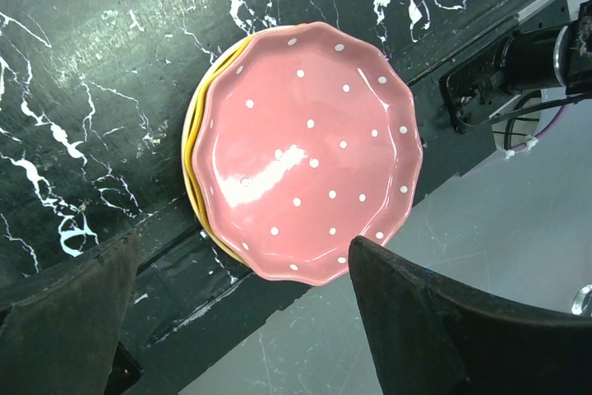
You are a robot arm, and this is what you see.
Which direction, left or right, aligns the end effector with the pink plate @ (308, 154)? Right
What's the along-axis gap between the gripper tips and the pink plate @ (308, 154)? Roughly 12.7 cm
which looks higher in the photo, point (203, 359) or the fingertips The fingertips
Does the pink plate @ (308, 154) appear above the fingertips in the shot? Yes
